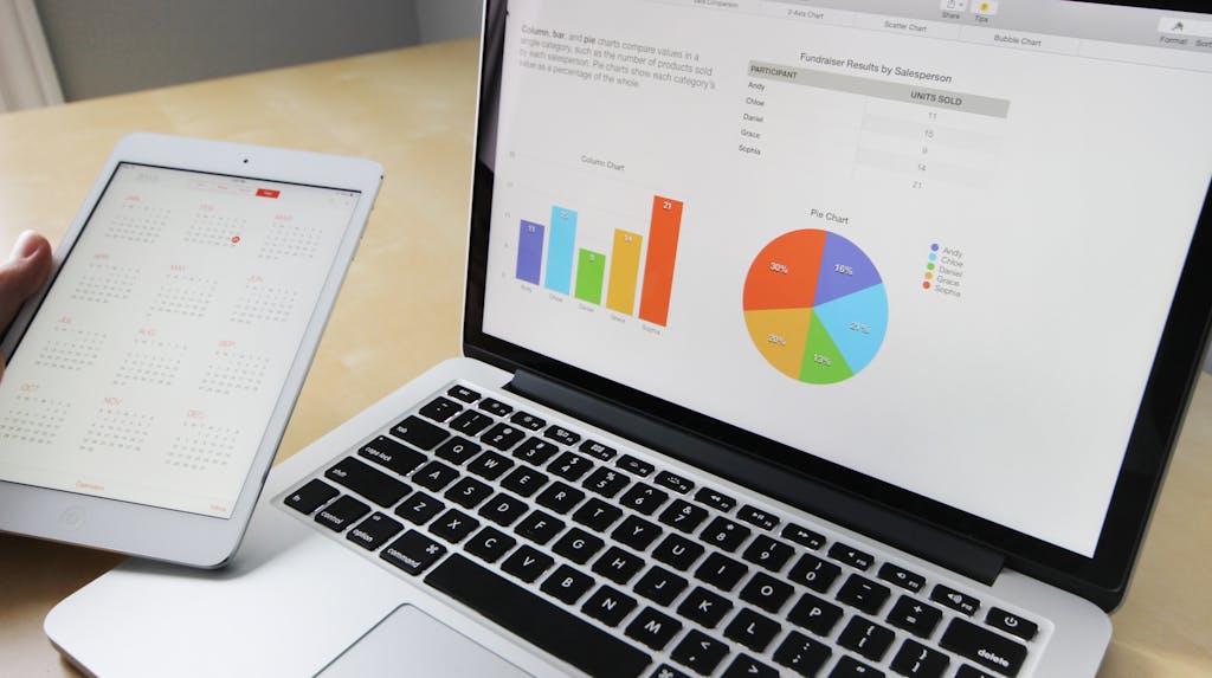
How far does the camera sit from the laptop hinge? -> 21.8 in.
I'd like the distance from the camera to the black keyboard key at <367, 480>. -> 22.1 in.
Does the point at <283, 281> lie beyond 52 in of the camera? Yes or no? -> No.
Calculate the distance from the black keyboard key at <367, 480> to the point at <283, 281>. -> 3.8 in.
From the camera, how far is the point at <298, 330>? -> 22.1 in.
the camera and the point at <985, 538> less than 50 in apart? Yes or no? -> Yes.
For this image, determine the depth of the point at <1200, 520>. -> 22.4 in.
